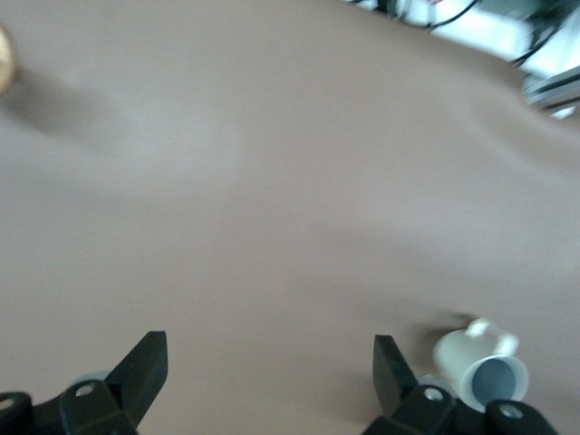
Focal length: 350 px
Operator: How far back from the lens is the cup at (476, 363), in inches? Leave out the unit.
Robot: 18.7
Operator: How far back from the lens is the point at (90, 131), in inches? Leave out the unit.
Robot: 20.2
Operator: How far back from the lens is the point at (323, 401), in inches? Leave out the unit.
Robot: 22.2
Operator: How far back from the lens is the point at (424, 83), in inches? Leave out the unit.
Robot: 20.6
Operator: How far back from the lens is the point at (50, 332), in inches? Leave out the unit.
Robot: 21.2
Operator: How far back from the lens is the point at (55, 205), in inches? Leave out the unit.
Robot: 20.5
Operator: What is the distance between the camera and the point at (431, 243), in inches? Leave out the unit.
Robot: 21.5
